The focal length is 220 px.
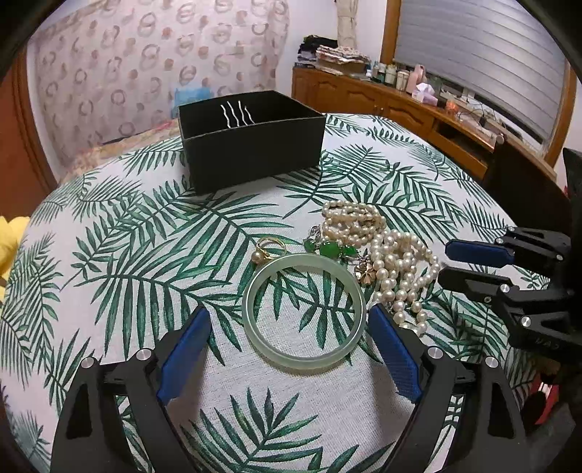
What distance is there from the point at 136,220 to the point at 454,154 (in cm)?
127.6

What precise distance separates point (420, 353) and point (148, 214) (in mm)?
214

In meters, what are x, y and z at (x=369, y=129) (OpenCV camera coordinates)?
(0.130, -0.195, 0.317)

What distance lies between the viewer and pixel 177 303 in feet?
0.402

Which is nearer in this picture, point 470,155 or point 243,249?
point 243,249

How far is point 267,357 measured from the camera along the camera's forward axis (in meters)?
0.108

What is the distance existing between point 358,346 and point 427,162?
0.957 ft

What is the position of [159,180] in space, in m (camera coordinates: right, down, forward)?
(-0.139, -0.071, 0.200)

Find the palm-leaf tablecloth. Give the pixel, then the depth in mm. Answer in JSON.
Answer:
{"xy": [146, 277], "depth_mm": 131}

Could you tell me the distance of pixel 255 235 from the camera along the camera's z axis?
0.160 m

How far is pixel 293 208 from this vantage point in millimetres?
180

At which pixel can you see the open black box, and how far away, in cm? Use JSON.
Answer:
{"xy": [251, 146], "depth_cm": 17.0}

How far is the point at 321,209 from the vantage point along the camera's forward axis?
182mm

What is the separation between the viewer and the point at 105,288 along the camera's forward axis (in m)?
0.120

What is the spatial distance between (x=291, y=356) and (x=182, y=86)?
2122mm

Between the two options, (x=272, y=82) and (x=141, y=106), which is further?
(x=272, y=82)

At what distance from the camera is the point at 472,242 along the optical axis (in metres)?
0.130

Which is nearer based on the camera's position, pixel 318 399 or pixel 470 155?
pixel 318 399

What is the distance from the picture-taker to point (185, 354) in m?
0.079

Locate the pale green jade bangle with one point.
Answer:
[305, 312]
